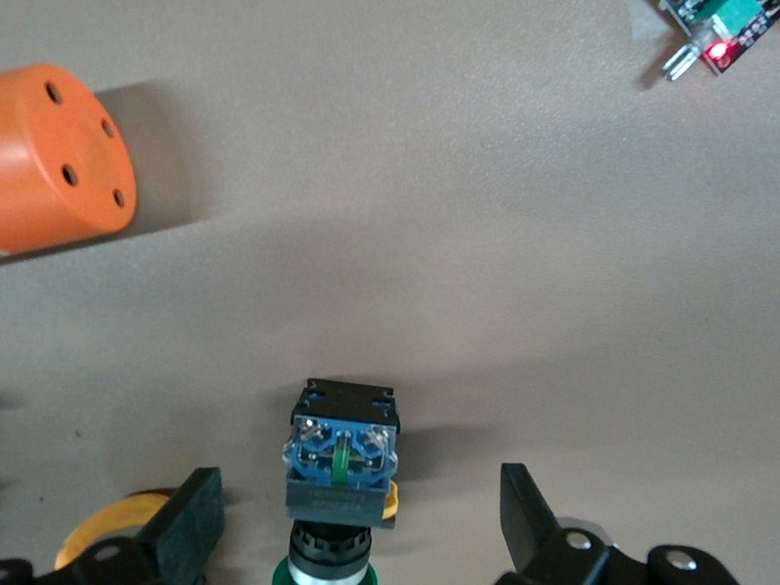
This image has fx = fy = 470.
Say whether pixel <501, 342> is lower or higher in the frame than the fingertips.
higher
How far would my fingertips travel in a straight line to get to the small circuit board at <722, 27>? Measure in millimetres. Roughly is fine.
178 mm
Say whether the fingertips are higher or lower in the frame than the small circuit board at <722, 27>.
lower
